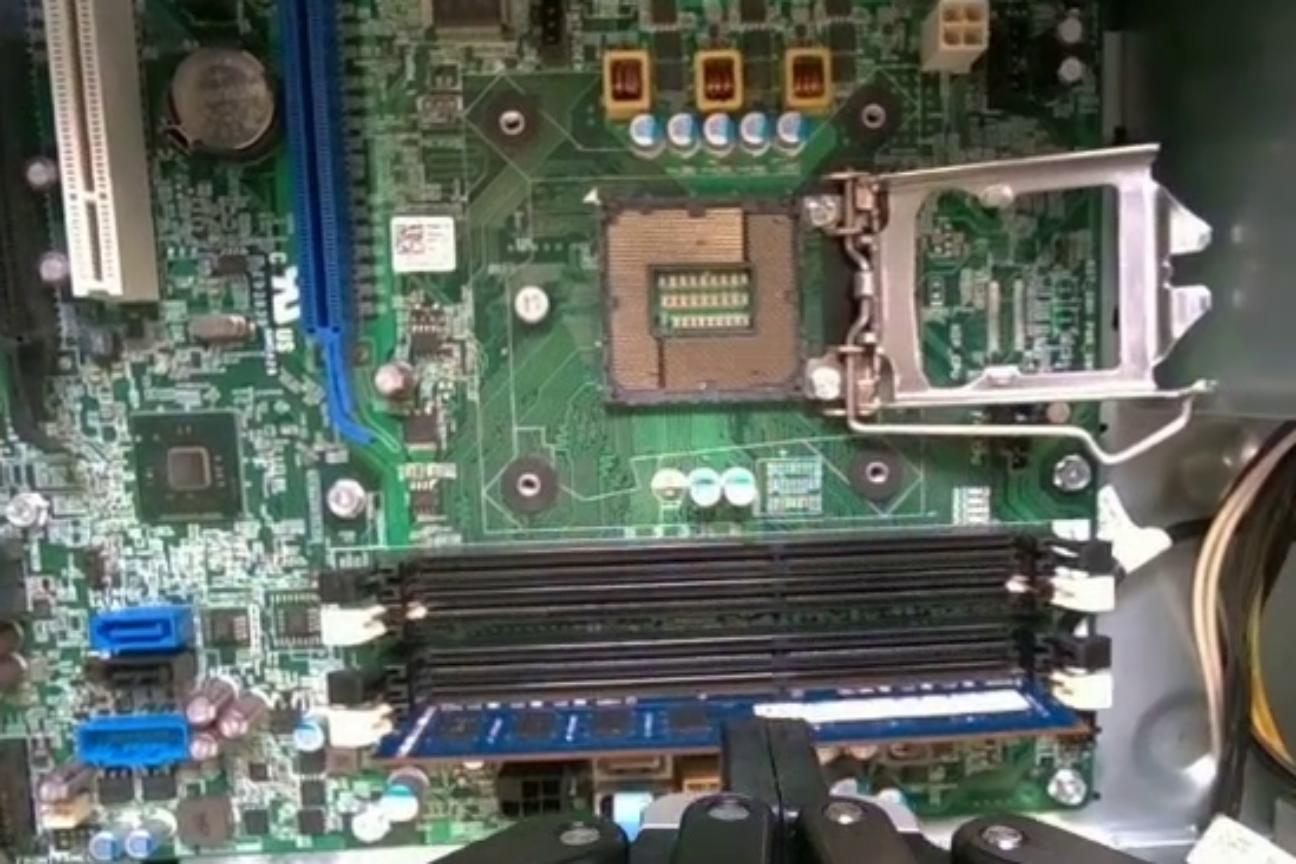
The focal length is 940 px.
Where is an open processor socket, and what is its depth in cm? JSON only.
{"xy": [707, 296], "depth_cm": 19.5}
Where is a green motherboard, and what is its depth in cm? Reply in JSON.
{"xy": [511, 435], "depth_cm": 19.8}
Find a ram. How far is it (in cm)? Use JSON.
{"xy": [579, 728], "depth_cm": 18.2}
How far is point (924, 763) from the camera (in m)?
0.204
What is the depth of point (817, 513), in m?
0.202
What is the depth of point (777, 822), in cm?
12.2
